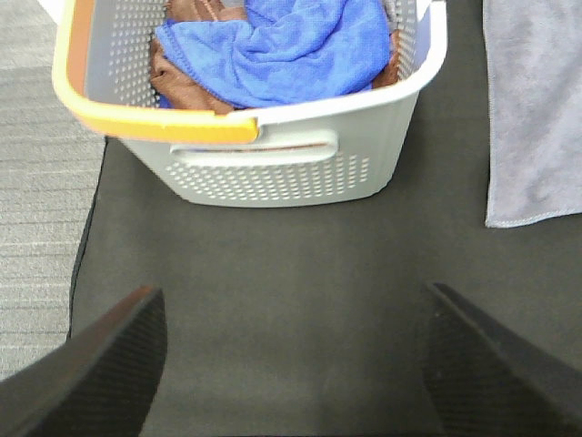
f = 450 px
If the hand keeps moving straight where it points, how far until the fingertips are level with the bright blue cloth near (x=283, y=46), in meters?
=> 0.360 meters.
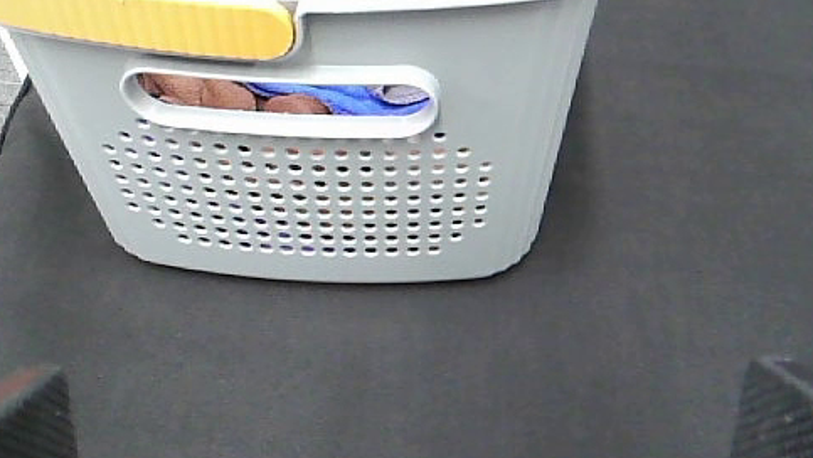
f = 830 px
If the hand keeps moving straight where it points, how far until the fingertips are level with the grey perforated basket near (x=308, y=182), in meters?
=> 0.236 meters.
